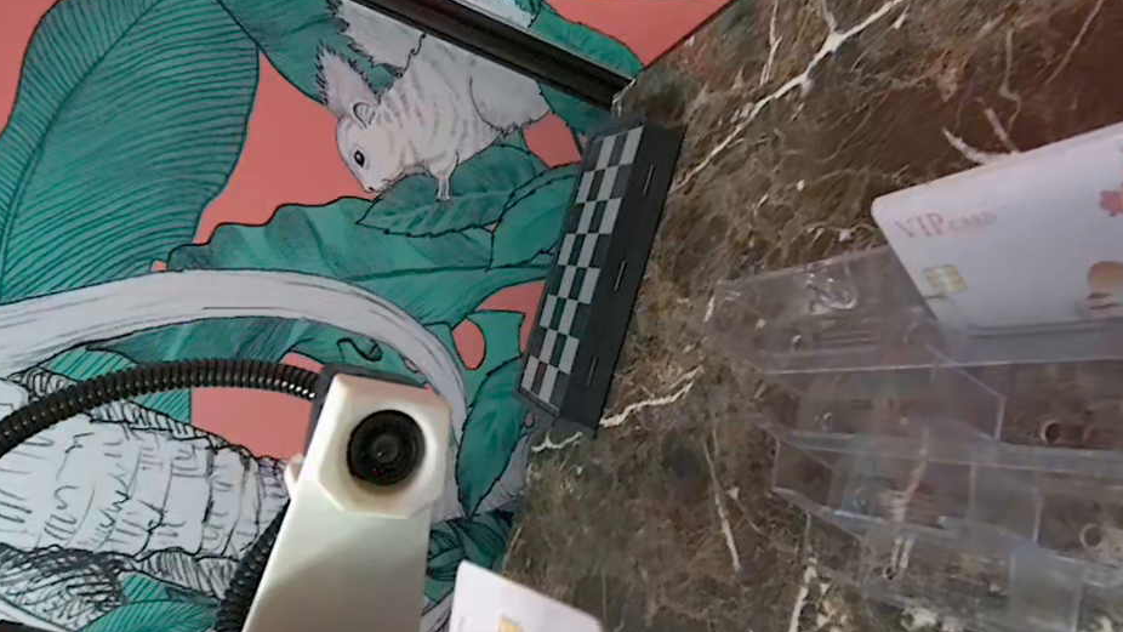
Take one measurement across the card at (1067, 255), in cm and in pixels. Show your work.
Real size: about 4.7 cm
Edges: (1036, 149), (1088, 322)
Size in the image = sqrt((1088 - 1036)^2 + (322 - 149)^2) = 181 px
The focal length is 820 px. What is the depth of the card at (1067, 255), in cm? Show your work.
Distance from the camera = focal length * real size / size in the image = 820 * 4.7 / 181 = 21.3 cm
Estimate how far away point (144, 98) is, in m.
0.740
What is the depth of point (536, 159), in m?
0.857
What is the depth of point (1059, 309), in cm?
21.4
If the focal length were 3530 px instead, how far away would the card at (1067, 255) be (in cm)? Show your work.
Distance from the camera = focal length * real size / size in the image = 3530 * 4.7 / 181 = 91.7 cm
